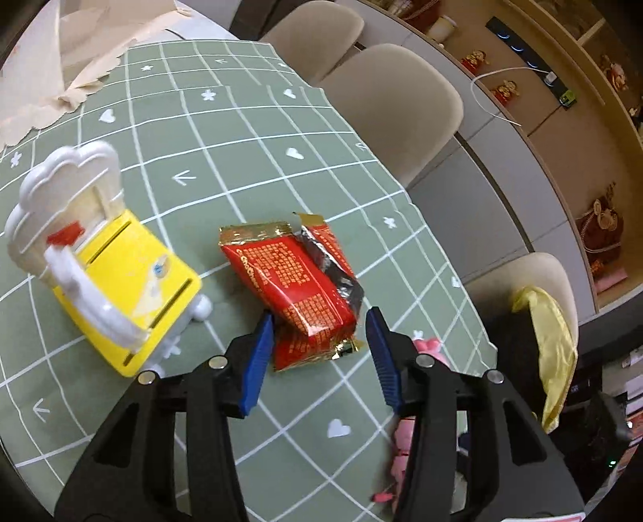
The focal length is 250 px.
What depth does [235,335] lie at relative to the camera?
119 millimetres

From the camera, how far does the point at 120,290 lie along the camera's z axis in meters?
0.074

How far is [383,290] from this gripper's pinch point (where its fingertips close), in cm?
7.2

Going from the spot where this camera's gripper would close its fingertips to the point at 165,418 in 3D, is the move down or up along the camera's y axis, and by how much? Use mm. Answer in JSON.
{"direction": "down", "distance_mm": 19}

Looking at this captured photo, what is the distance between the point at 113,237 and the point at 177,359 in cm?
6.5

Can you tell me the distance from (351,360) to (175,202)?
0.487ft

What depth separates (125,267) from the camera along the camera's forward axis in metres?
0.079

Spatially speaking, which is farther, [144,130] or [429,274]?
[429,274]

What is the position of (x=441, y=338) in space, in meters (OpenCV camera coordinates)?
(0.110, 0.074, 0.194)

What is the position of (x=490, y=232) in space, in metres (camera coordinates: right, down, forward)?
(0.609, -0.084, 0.722)

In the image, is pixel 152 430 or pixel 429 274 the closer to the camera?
pixel 152 430

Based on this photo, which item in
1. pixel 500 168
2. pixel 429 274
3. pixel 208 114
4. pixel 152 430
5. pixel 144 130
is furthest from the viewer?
pixel 500 168

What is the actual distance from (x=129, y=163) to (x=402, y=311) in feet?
0.760

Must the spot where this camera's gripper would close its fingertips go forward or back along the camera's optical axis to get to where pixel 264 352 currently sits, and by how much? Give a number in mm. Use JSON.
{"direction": "back", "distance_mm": 34}

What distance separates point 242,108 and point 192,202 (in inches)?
4.82

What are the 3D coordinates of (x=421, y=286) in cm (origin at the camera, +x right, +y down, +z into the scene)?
(9.2, 2.7, 20.7)

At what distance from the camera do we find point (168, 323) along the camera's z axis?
0.081 m

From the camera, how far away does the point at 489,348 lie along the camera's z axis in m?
0.230

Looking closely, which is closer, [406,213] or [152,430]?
[152,430]

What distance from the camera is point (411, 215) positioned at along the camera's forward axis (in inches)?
9.70

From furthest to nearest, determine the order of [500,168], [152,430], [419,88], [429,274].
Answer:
1. [500,168]
2. [419,88]
3. [429,274]
4. [152,430]

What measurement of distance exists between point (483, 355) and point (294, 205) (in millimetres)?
257

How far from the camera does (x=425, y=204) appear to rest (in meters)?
0.868

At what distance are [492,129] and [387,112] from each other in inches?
14.11

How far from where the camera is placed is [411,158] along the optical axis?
63.6cm

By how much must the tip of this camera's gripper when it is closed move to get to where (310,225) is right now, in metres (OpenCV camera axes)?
(-0.005, -0.052, 0.008)

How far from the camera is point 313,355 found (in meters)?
0.114
